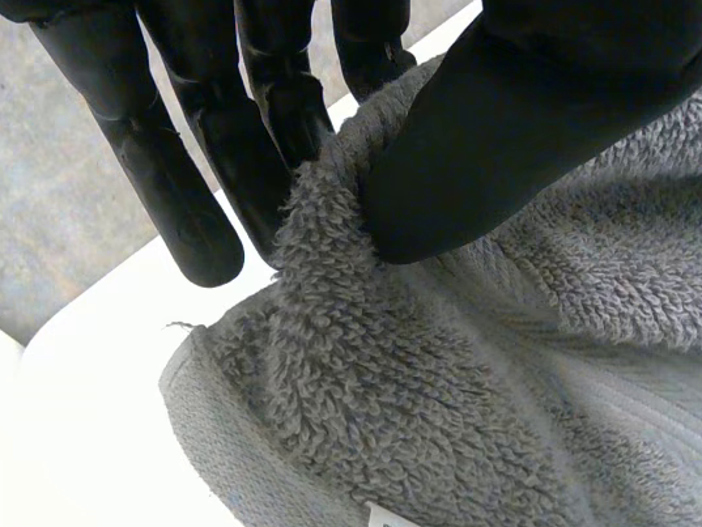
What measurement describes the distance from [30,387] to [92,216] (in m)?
0.20

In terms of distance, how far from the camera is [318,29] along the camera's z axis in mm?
621

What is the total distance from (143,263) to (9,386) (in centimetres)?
18.8

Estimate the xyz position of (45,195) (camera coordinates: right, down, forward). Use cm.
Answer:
(-34.5, -7.7, 57.6)

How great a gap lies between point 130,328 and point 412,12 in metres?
0.51

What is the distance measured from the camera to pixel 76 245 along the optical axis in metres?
0.61

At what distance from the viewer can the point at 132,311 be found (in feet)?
1.76

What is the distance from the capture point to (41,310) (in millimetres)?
620

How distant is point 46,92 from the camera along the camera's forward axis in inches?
21.23

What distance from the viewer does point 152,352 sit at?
0.46m

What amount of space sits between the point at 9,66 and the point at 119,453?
408 millimetres

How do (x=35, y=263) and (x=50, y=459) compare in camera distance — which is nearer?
(x=50, y=459)

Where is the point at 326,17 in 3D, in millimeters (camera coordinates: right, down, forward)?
(-30, -294, 619)

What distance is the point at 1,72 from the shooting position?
0.52 meters

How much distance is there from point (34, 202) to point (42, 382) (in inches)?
8.00

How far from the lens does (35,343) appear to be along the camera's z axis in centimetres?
59.2

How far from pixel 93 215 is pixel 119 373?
229 mm

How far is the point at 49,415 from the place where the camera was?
46.7 centimetres

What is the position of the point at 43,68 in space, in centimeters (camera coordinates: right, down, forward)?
(-31.9, -20.2, 53.1)
